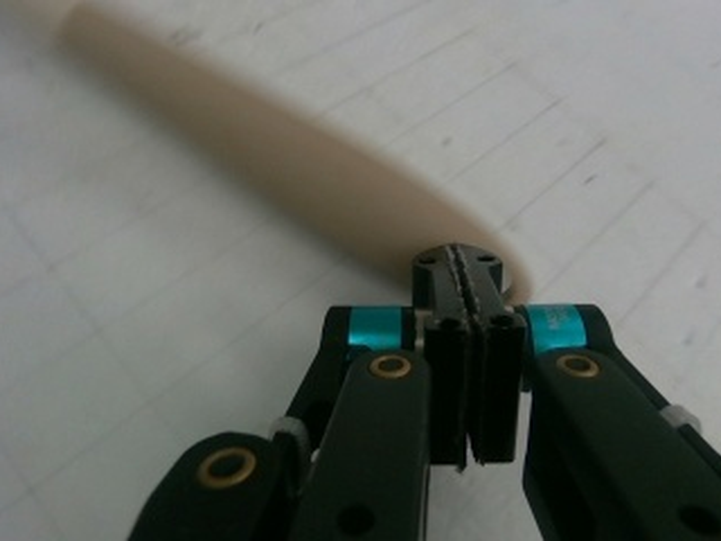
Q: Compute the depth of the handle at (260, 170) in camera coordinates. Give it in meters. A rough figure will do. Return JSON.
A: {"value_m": 0.13}
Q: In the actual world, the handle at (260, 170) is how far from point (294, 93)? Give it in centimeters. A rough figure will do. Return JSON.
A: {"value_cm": 3}
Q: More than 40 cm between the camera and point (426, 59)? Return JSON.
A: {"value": false}
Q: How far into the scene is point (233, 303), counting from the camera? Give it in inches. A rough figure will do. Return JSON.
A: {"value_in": 4}
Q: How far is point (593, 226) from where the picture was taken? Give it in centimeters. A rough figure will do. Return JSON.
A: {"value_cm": 13}
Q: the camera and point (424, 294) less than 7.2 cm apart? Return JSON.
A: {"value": false}
